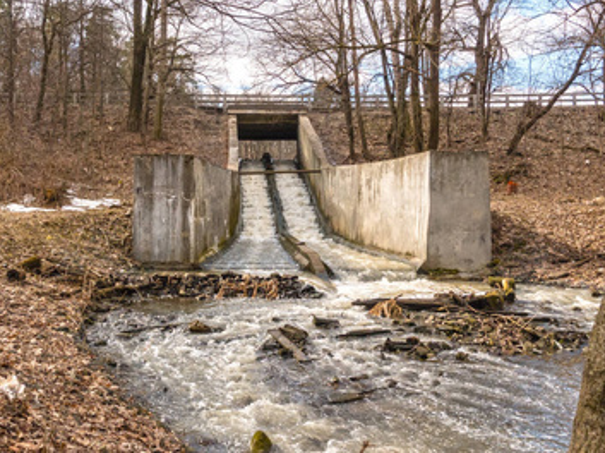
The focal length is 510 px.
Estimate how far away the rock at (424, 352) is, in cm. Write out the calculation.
Edge pixels: (412, 350), (434, 356)
True size ≈ 25.0 cm
Size in pixels = √((434 - 412)² + (356 - 350)²) = 23 px
Distance from the camera = focal length · true size / size in pixels = 510 · 25.0 / 23 = 554.3 cm
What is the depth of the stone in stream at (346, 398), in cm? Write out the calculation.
Edge pixels: (328, 400), (365, 396)
True size ≈ 33.0 cm
Size in pixels = √((365 - 328)² + (400 - 396)²) = 37 px
Distance from the camera = focal length · true size / size in pixels = 510 · 33.0 / 37 = 454.9 cm
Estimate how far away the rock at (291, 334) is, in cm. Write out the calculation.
Edge pixels: (279, 327), (306, 343)
True size ≈ 38.4 cm
Size in pixels = √((306 - 279)² + (343 - 327)²) = 31 px
Distance from the camera = focal length · true size / size in pixels = 510 · 38.4 / 31 = 631.7 cm
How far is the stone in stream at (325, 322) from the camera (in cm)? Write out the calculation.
Edge pixels: (312, 321), (339, 324)
True size ≈ 36.5 cm
Size in pixels = √((339 - 312)² + (324 - 321)²) = 27 px
Distance from the camera = focal length · true size / size in pixels = 510 · 36.5 / 27 = 689.4 cm
